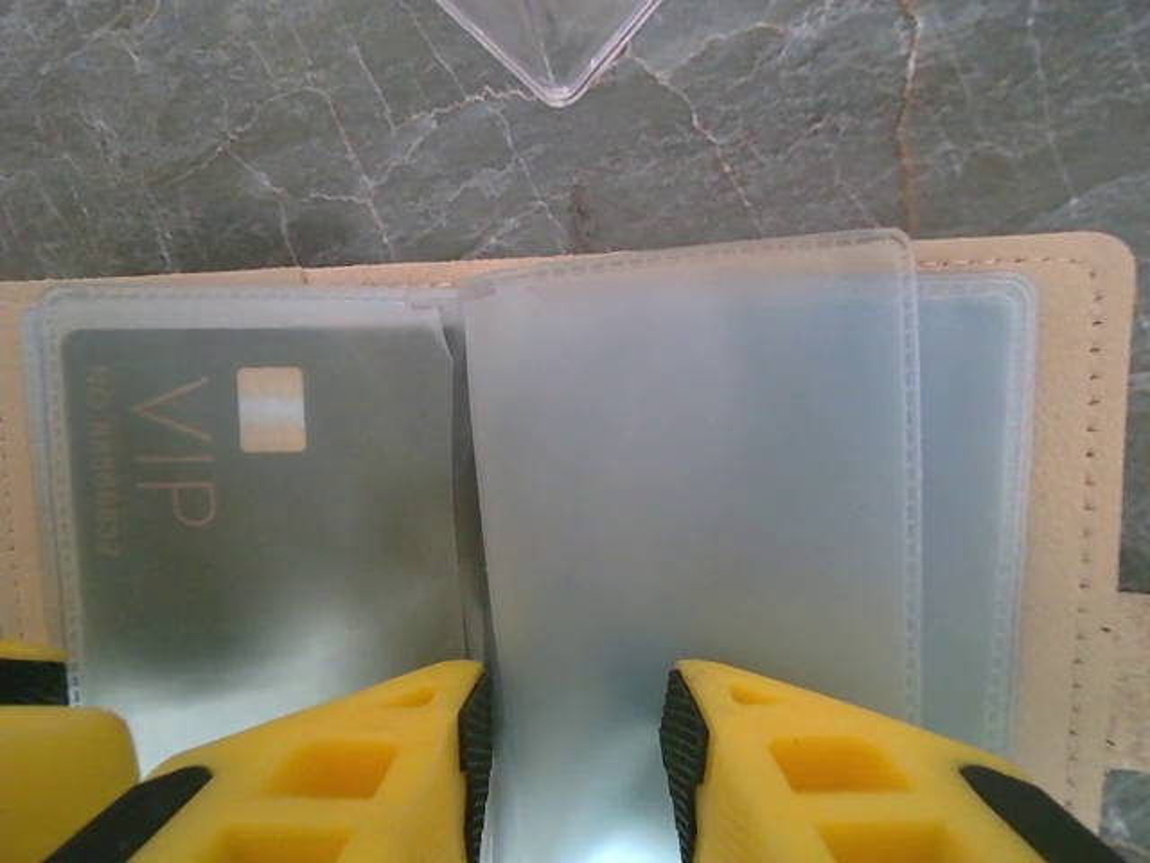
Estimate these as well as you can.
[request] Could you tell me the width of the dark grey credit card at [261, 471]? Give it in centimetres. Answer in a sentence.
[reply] To fit around the dark grey credit card at [261, 471], the fingers should spread 4.5cm.
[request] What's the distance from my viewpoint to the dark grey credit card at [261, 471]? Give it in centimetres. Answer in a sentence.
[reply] Looking through the camera, the dark grey credit card at [261, 471] is about 9.7cm away.
